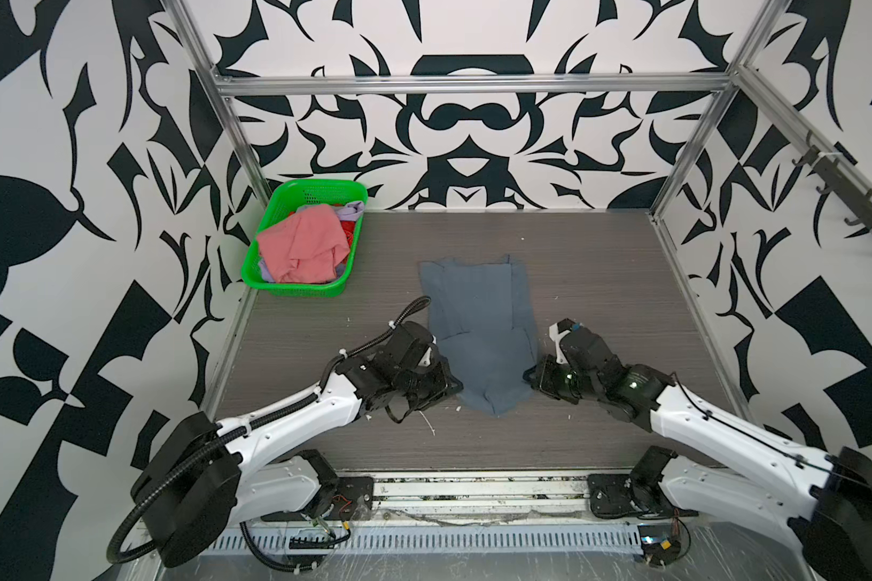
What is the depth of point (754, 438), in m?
0.480
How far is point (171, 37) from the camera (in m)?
0.833
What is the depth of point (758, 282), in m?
0.875
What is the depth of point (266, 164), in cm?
115.6
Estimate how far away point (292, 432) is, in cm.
49.5
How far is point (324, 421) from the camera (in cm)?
53.9
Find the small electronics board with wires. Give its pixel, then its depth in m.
(658, 544), 0.719 m
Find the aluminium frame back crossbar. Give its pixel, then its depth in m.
(612, 78), 0.979 m
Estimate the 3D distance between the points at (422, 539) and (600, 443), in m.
0.387
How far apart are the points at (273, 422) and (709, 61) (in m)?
1.132
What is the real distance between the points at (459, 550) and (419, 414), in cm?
24.6
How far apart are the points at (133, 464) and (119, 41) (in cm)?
73.8
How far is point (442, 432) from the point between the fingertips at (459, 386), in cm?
11.4
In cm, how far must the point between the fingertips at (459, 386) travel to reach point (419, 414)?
12.3
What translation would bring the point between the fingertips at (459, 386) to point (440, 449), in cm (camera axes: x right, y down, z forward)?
-3.9, 12.8, 0.4
